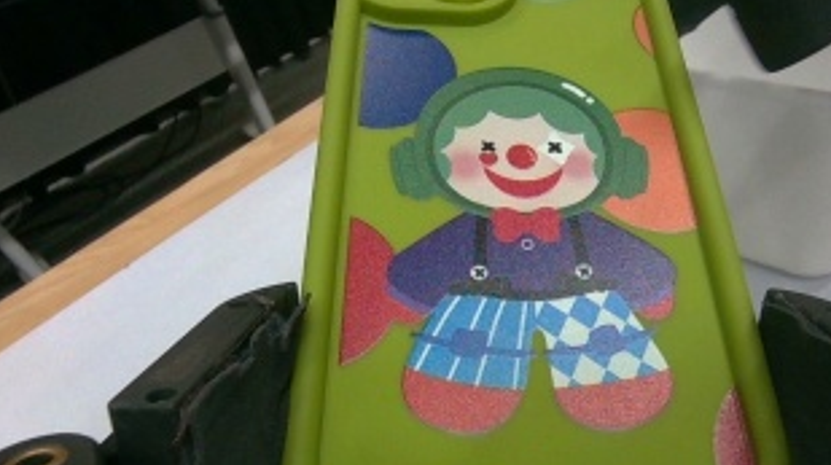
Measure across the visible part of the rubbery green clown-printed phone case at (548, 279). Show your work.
Physical size ≈ 6.8 cm
Edges: (305, 279), (740, 279)
Size in the image = 740 - 305 = 435 px
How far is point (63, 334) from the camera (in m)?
0.34
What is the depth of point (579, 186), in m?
0.10
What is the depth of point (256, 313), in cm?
8.1
